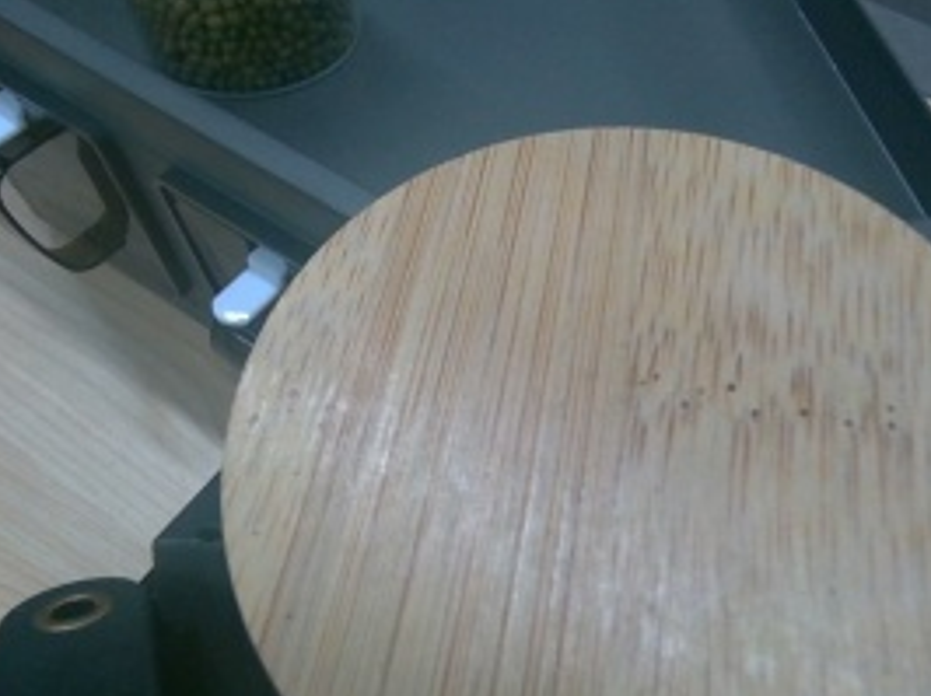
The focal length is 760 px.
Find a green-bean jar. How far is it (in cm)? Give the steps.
Location: (246, 33)
Opposite edges: (148, 34), (351, 34)
Size in pixels = 351 - 148 = 203 px
Physical size ≈ 5.0 cm
Distance = focal length · physical size / size in pixels = 760 · 5.0 / 203 = 18.7 cm
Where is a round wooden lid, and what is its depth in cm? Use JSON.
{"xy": [656, 512], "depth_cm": 6.1}
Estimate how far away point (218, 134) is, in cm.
16.7
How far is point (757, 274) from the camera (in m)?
0.07
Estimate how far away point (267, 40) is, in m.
0.19
